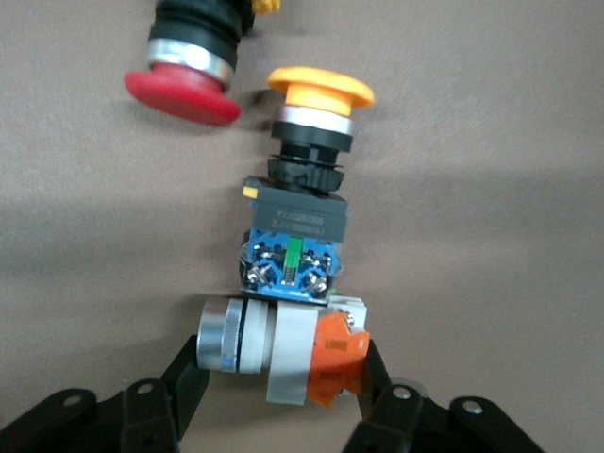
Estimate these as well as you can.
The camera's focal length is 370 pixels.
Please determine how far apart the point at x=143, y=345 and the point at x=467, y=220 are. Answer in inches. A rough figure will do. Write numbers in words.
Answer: six inches
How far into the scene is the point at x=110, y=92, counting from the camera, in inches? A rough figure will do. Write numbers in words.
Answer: five inches
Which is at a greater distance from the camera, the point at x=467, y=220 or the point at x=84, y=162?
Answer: the point at x=467, y=220
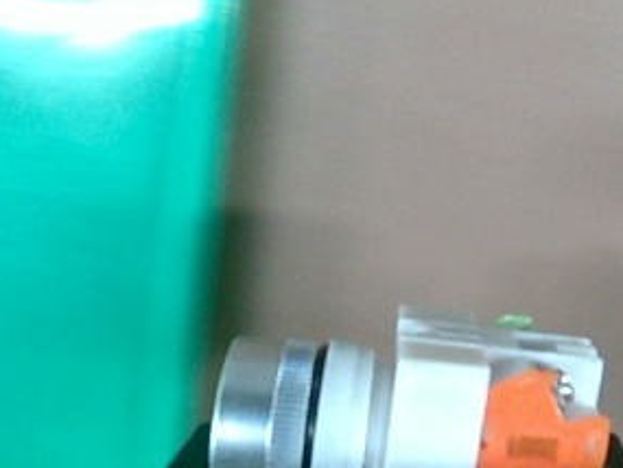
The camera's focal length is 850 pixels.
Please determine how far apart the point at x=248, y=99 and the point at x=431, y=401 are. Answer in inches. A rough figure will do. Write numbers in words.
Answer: seven inches
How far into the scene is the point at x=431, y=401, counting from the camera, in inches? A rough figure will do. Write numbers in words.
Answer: five inches
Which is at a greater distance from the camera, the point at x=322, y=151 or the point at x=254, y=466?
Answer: the point at x=322, y=151
